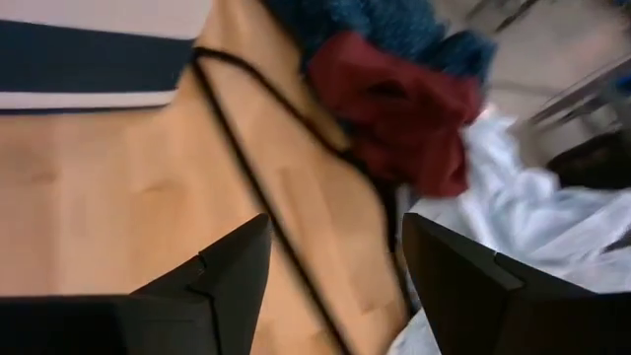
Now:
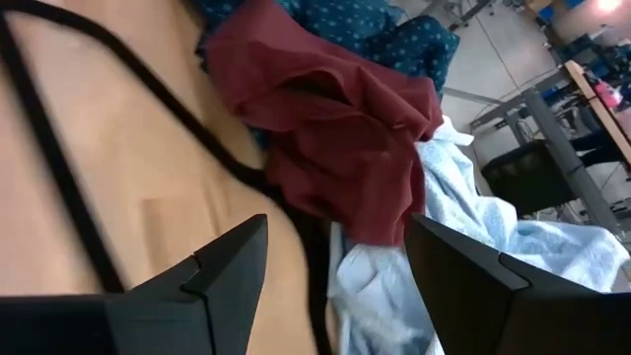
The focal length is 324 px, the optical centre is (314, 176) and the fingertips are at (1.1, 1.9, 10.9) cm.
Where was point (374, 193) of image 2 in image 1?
[430, 162]
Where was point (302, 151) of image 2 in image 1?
[378, 135]
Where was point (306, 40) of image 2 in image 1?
[378, 59]
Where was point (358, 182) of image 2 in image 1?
[418, 157]
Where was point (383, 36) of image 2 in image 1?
[432, 49]
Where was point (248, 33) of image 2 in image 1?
[340, 57]
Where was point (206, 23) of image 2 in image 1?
[304, 49]
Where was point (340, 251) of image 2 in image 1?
[408, 203]
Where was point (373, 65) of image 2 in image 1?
[426, 72]
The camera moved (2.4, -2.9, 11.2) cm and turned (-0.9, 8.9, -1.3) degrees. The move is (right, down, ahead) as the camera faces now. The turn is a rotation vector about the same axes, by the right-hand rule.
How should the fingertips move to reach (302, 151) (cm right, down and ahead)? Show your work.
Match in image 1: (378, 135)
Lens distortion: small
With the camera's turn undone = (378, 135) rotated by (0.9, -8.9, 1.3) degrees = (328, 131)
Parallax in x = 328 - 302 = 26 px
Pixels from centre = 328 - 314 = 14 px
Depth = (focal length * move right - pixels from centre * move ahead) / parallax = (324 * 2.4 - 14 * 11.2) / 26 = (777.6 - 156.8) / 26 = 620.8 / 26 = 23.9 cm
Right of the camera = (x - centre x) * depth / focal length = (302 - 314) * 23.9 / 324 = -0.9 cm
Down from the camera = (y - centre y) * depth / focal length = (151 - 176) * 23.9 / 324 = -1.8 cm
Offset = (right, down, depth) - fingertips = (-0.9, -1.8, 23.9) - (1.1, 1.9, 10.9) = (-2.0, -3.7, 13.0) cm
Between the fingers? no
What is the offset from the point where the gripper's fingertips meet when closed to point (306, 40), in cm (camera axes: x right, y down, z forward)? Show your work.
Match in image 1: (378, 59)
Lens distortion: small
With the camera's turn undone = (378, 59) rotated by (0.9, -8.9, 1.3) degrees = (330, 56)
Parallax in x = 330 - 306 = 24 px
Pixels from centre = 330 - 314 = 16 px
Depth = (focal length * move right - pixels from centre * move ahead) / parallax = (324 * 2.4 - 16 * 11.2) / 24 = (777.6 - 179.2) / 24 = 598.4 / 24 = 24.9 cm
Right of the camera = (x - centre x) * depth / focal length = (306 - 314) * 24.9 / 324 = -0.6 cm
Down from the camera = (y - centre y) * depth / focal length = (40 - 176) * 24.9 / 324 = -10.5 cm
Offset = (right, down, depth) - fingertips = (-0.6, -10.5, 24.9) - (1.1, 1.9, 10.9) = (-1.7, -12.4, 14.0) cm
Between the fingers? no
